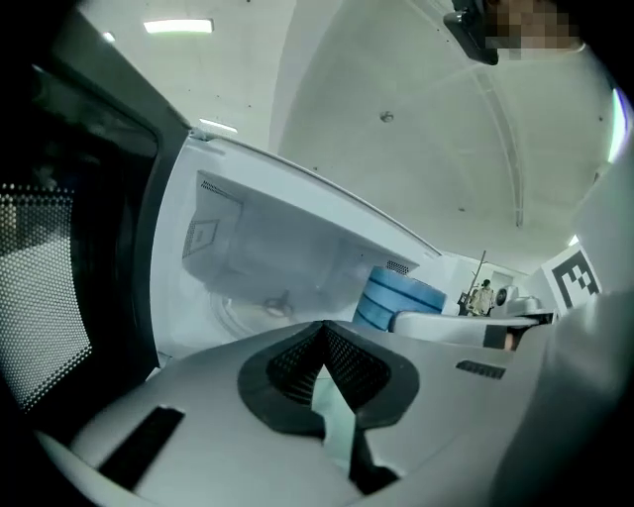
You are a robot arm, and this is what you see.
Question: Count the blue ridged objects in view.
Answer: One

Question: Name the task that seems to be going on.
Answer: Apparently moving a blue container into or out of a microwave

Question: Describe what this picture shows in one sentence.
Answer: A wide-angle view from a gripper shows an open microwave with a white interior, a blue ridged object near its opening, and a bright room with ceiling lights behind.

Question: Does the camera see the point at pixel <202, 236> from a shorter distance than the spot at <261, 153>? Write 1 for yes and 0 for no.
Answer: 0

